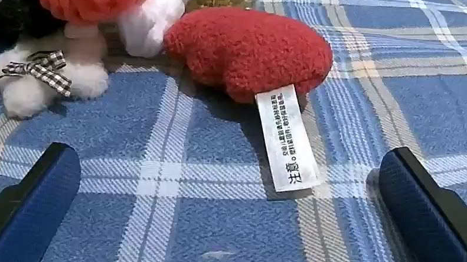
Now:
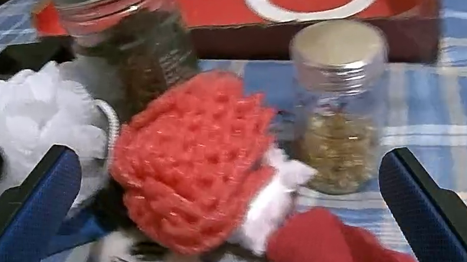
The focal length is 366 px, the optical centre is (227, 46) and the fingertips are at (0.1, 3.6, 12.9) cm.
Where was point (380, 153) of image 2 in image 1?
[259, 3]
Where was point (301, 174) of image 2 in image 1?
out of view
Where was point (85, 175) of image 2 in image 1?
out of view
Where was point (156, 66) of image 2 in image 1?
out of view
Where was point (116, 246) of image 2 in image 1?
[13, 58]
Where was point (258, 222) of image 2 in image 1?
[155, 14]
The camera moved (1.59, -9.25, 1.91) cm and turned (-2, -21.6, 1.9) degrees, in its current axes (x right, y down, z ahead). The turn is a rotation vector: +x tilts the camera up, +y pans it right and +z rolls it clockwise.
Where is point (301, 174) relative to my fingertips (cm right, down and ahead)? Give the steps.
In image 1: out of view, so can't triangulate
Estimated depth ≈ 15.1 cm
Right of the camera ≈ 3.2 cm
Down from the camera ≈ 5.6 cm
From the fingertips = (right, down, depth) - fingertips = (3.2, 5.6, 15.1) - (0.1, 3.6, 12.9) = (3.1, 2.0, 2.2) cm
Between the fingers? no
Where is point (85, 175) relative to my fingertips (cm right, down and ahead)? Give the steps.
In image 1: out of view, so can't triangulate
Estimated depth ≈ 14.5 cm
Right of the camera ≈ -6.2 cm
Down from the camera ≈ 5.7 cm
From the fingertips = (right, down, depth) - fingertips = (-6.2, 5.7, 14.5) - (0.1, 3.6, 12.9) = (-6.3, 2.1, 1.6) cm
Between the fingers? no
